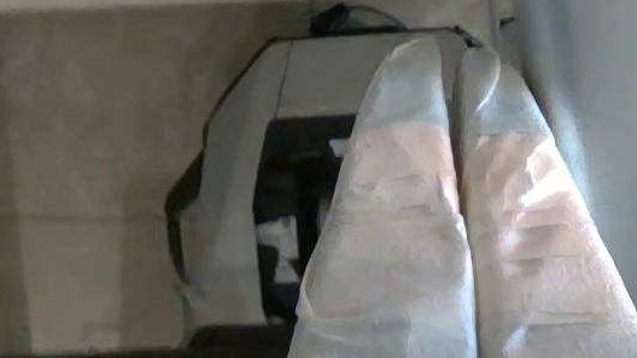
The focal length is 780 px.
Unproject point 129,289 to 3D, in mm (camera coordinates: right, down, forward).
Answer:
(-315, 183, 1350)

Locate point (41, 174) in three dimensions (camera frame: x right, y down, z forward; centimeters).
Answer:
(-45.5, -1.1, 131.5)

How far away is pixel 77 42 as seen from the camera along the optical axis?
1.24 metres

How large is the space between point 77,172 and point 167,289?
244mm

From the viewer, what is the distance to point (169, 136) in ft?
4.12

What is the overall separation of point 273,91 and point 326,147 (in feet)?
0.33

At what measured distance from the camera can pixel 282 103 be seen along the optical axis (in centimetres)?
98.0

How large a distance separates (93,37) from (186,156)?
0.24 m

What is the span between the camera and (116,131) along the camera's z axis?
4.169 feet

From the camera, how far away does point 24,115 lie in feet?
4.23

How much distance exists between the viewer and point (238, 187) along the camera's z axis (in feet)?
3.36

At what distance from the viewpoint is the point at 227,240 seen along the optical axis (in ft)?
3.43

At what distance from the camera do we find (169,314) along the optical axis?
1.35 m

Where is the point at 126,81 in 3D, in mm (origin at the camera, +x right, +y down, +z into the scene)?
(-303, -157, 1243)

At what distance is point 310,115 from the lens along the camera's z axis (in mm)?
983
